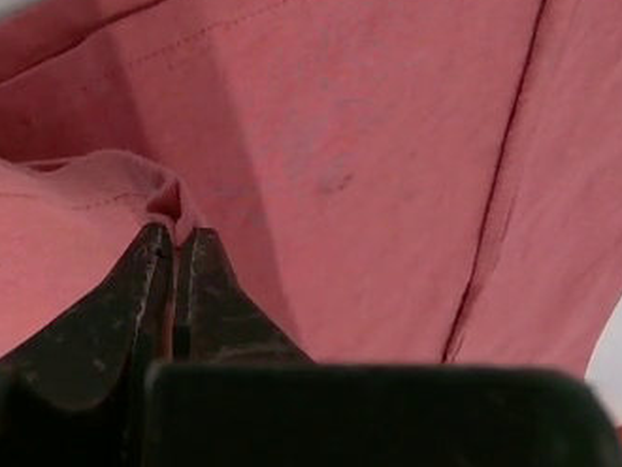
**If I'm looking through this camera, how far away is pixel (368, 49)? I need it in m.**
Roughly 0.215 metres.

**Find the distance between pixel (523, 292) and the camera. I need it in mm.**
Roughly 391 millimetres.

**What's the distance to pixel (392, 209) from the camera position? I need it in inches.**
Roughly 11.3 inches.

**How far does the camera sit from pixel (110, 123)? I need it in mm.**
Roughly 196 millimetres.

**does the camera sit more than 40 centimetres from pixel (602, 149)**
Nope.

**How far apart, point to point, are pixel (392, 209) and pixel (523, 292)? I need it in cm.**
Roughly 13.2 centimetres.

